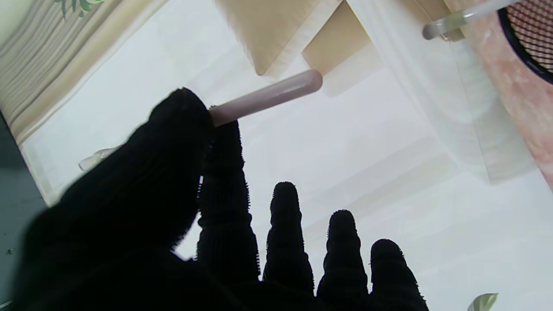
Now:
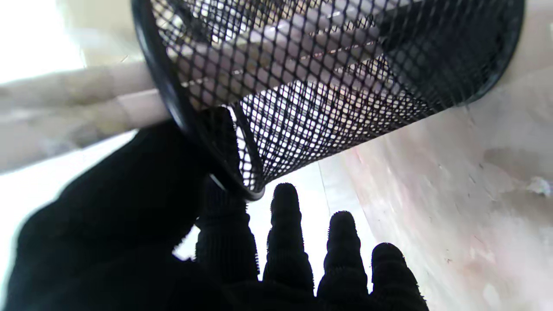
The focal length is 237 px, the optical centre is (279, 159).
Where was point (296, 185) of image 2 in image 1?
[455, 148]
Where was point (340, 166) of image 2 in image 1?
[512, 122]
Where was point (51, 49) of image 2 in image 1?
[224, 53]
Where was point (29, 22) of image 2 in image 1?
[205, 36]
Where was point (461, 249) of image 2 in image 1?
out of view
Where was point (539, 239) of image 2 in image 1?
out of view
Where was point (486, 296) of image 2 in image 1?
out of view
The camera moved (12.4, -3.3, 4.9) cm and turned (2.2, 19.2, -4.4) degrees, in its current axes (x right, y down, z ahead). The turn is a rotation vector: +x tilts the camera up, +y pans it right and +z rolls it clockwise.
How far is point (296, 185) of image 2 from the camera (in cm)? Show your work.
Same point in image 1: (455, 148)
Lens distortion: small
Corrected for the turn = (455, 148) rotated by (-2.2, -19.2, 4.4) degrees = (353, 167)
Parallax in x = 353 - 296 = 57 px
Pixels from centre = 353 - 279 = 74 px
Depth = (focal length · move right - pixels from centre · move ahead) / parallax = (237 · 12.4 - 74 · 4.9) / 57 = (2938.8 - 362.6) / 57 = 2576.2 / 57 = 45.2 cm
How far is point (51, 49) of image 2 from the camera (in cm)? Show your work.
Same point in image 1: (224, 53)
Lens distortion: too large to triangulate
Estimated depth ≈ 37.7 cm
